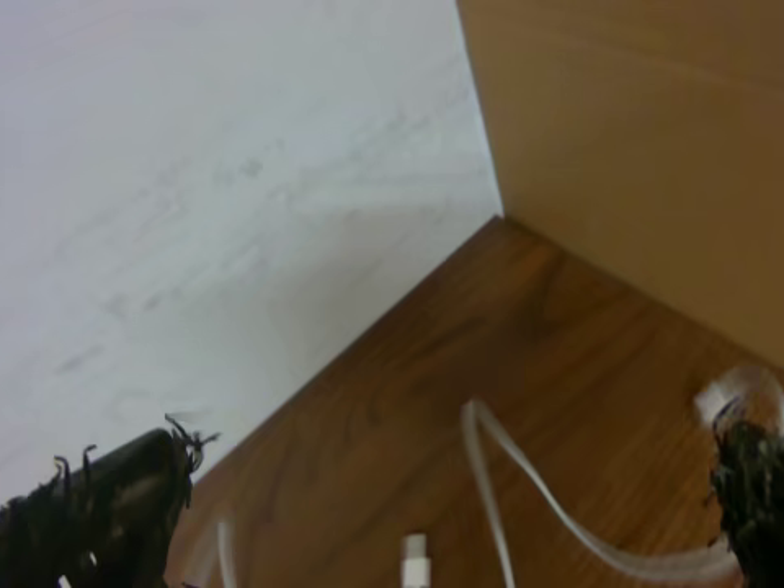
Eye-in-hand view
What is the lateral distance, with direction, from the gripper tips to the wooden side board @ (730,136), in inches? Roughly 5.0 in to the right for the wooden side board @ (730,136).
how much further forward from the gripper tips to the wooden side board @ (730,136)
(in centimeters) Around 17.0 cm to go.
